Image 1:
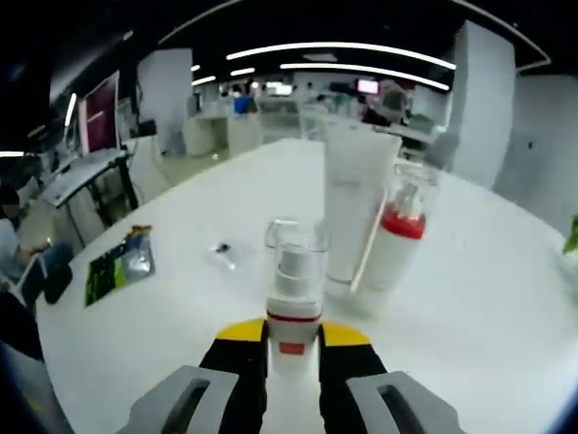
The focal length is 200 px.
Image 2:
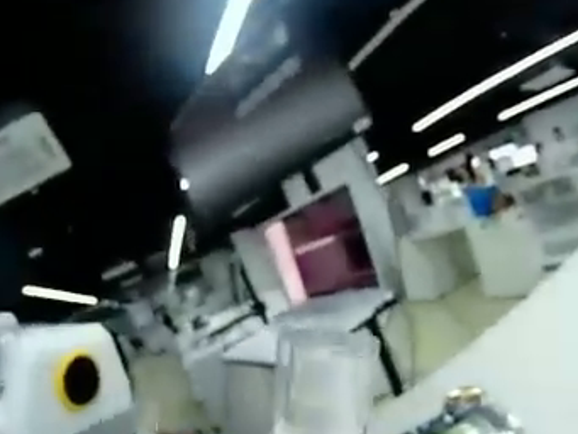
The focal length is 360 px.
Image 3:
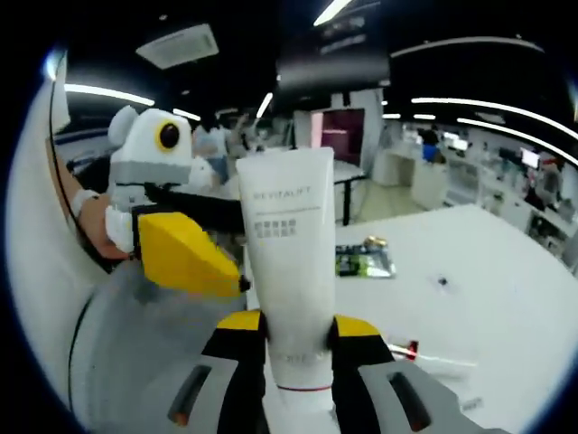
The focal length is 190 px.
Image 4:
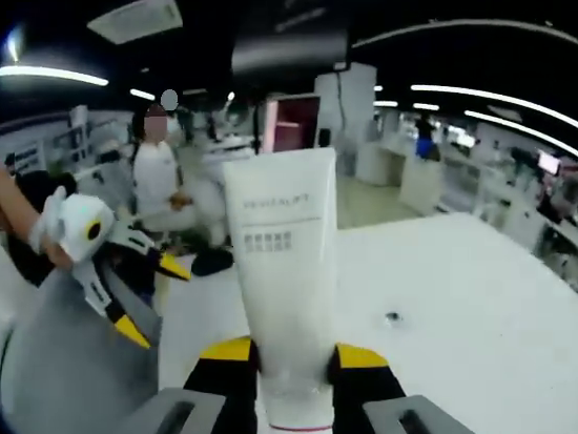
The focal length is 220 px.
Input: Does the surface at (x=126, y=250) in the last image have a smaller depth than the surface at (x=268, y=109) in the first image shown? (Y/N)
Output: Y
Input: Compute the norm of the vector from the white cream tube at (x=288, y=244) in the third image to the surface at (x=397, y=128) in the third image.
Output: 5.04 meters
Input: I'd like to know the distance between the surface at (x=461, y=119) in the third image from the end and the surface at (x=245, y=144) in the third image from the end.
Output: 5.06 meters
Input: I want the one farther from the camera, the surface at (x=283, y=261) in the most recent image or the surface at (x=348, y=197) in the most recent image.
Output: the surface at (x=348, y=197) in the most recent image
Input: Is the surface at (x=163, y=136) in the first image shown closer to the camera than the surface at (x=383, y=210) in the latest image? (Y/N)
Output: N
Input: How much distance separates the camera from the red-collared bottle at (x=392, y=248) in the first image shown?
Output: 0.15 meters
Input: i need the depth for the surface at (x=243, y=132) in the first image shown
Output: 2.43 meters
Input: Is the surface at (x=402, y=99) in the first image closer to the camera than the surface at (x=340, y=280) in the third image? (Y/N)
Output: N
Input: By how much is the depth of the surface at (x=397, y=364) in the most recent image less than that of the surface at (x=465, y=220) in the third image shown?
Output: 0.33 meters
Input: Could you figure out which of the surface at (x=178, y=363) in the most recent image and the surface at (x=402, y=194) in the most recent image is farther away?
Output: the surface at (x=402, y=194) in the most recent image
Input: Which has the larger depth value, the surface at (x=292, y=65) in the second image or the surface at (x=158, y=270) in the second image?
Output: the surface at (x=158, y=270) in the second image
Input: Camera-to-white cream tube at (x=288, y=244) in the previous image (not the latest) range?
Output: 0.08 meters
